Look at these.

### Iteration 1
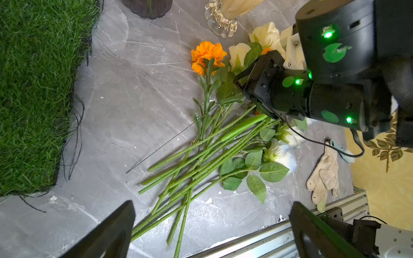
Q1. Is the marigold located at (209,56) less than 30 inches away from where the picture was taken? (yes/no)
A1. yes

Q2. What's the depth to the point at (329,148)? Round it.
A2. 21 inches

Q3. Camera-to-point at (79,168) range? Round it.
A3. 9 inches

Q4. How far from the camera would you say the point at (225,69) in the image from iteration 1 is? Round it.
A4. 14 inches


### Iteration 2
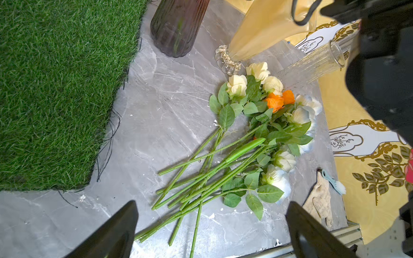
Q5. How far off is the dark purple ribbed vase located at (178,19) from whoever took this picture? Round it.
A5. 12 inches

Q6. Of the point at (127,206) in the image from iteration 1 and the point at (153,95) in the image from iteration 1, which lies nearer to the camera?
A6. the point at (127,206) in the image from iteration 1

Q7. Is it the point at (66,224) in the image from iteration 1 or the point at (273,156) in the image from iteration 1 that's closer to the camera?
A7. the point at (66,224) in the image from iteration 1


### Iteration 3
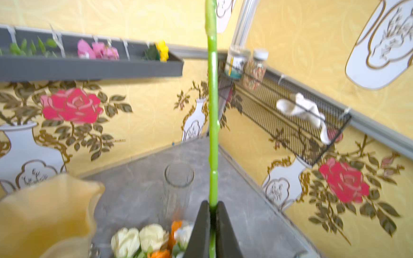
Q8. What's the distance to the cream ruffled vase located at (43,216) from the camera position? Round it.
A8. 11 inches

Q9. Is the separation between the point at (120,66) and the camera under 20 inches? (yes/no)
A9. yes

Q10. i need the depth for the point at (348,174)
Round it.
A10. 18 inches

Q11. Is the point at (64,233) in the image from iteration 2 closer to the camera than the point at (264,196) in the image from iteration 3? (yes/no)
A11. yes


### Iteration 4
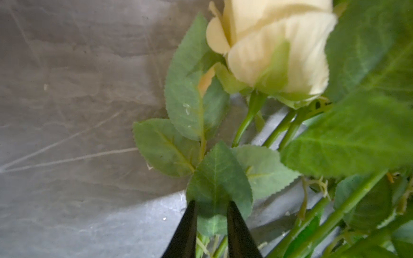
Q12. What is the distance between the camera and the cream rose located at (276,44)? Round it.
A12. 2 inches


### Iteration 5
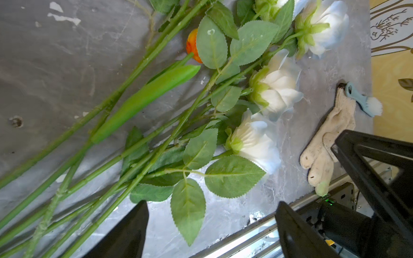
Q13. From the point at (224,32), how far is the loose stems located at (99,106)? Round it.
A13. 6 inches

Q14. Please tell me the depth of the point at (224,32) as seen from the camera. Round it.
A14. 7 inches

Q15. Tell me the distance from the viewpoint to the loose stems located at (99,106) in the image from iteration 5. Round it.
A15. 6 inches

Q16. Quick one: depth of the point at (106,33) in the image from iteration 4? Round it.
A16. 3 inches

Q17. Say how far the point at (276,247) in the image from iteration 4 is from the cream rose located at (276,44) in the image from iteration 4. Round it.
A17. 5 inches

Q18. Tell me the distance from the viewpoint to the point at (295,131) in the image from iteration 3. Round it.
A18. 22 inches

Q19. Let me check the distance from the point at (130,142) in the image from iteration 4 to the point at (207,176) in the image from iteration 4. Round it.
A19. 2 inches

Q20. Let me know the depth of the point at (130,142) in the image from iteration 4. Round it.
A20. 4 inches

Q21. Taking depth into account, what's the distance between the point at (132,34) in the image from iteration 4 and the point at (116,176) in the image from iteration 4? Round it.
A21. 3 inches

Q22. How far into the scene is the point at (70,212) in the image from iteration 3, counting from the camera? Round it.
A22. 12 inches

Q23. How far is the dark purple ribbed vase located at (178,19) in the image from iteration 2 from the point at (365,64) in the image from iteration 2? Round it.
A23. 12 inches

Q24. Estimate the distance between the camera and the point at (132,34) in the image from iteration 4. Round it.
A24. 3 inches

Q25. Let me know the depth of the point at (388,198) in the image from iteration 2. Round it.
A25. 23 inches

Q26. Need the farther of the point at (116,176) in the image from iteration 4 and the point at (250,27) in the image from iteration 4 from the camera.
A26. the point at (116,176) in the image from iteration 4

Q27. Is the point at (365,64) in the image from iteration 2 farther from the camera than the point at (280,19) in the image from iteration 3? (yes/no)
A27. no

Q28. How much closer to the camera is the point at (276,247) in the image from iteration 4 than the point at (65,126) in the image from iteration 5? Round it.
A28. 1 inch

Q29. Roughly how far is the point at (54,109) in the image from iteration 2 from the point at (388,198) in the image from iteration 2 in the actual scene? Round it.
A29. 39 inches

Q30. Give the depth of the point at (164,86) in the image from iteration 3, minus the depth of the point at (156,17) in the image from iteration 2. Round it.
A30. 10 inches

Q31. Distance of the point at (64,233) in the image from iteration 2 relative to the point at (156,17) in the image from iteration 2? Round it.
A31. 15 inches

